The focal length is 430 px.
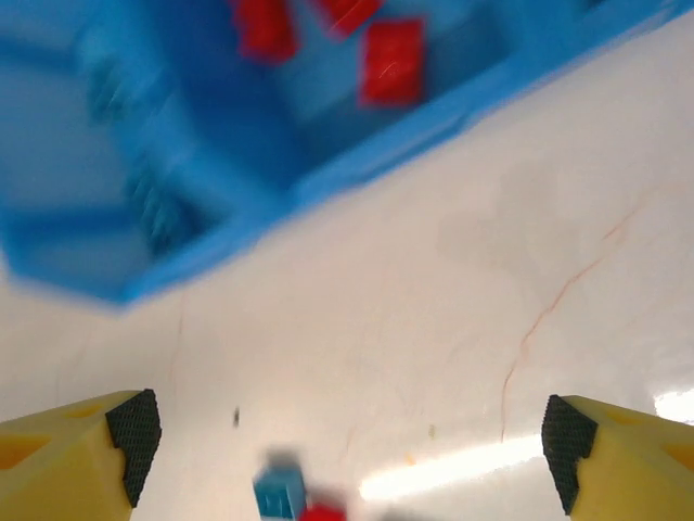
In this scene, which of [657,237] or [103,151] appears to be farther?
[103,151]

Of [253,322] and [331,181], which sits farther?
[253,322]

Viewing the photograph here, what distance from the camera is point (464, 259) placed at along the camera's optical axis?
25.9cm

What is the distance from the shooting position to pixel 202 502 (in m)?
0.380

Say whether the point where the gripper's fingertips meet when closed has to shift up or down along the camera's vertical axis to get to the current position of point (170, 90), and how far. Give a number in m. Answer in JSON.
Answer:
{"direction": "up", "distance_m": 0.109}

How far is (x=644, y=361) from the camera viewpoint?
23.1 cm

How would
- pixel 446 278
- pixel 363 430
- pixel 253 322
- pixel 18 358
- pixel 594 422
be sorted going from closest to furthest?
1. pixel 594 422
2. pixel 446 278
3. pixel 363 430
4. pixel 253 322
5. pixel 18 358

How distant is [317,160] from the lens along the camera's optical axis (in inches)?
11.10

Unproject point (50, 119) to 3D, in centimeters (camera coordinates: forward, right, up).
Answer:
(30.4, -21.2, 10.1)

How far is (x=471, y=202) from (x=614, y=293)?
9.2cm

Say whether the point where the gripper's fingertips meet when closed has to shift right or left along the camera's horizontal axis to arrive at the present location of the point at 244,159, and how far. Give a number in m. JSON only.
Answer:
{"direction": "left", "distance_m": 0.052}

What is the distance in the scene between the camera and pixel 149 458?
0.301 feet

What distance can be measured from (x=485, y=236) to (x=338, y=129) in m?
0.113

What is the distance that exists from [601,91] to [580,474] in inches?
8.20

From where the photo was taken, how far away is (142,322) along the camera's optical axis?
0.373 m

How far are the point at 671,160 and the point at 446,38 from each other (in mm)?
133

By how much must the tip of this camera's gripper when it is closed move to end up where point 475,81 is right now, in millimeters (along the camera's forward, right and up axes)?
(96, 57, 114)

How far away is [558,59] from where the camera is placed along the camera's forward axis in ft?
0.576

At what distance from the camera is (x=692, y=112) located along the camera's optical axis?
0.676 ft

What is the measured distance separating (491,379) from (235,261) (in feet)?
0.651

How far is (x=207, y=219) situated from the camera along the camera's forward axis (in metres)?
0.323

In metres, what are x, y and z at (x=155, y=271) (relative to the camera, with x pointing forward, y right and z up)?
(0.282, -0.126, -0.008)

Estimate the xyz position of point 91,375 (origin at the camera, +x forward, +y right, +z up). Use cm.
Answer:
(41.1, -24.6, -11.1)

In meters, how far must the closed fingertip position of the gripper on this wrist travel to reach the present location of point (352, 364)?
0.210

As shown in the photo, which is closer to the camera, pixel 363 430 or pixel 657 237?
pixel 657 237

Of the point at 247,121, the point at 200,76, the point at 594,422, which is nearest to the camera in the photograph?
the point at 594,422

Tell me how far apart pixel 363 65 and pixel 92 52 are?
20.0 cm
